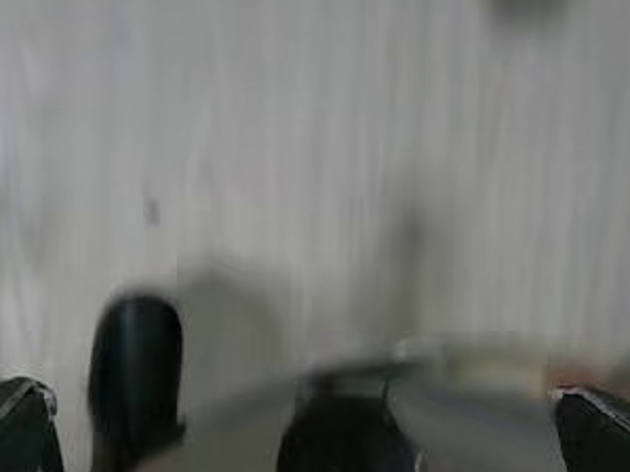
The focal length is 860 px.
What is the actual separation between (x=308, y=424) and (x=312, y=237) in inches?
13.95

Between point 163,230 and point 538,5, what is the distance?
0.385 metres

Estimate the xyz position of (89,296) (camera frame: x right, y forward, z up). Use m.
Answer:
(-0.164, 0.613, -0.043)

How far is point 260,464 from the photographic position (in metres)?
0.395

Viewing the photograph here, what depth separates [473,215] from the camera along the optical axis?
753 mm

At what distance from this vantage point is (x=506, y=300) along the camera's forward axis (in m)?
0.777

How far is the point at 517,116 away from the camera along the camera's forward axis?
2.522 ft

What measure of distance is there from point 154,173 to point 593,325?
1.473 ft

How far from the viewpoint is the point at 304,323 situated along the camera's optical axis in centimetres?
69.1

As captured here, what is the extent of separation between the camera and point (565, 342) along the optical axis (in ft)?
2.671

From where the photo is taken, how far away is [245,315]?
26.30 inches

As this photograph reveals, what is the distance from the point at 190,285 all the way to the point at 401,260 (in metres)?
0.185

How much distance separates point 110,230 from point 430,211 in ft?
0.891

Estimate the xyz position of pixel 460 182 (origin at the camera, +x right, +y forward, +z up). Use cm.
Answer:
(12.1, 74.5, 4.5)

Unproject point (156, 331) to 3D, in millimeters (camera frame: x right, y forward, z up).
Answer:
(-113, 601, -68)

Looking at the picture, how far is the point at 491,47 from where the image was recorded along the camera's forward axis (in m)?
0.751

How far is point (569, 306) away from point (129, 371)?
0.429m

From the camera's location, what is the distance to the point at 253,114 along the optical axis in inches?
25.86
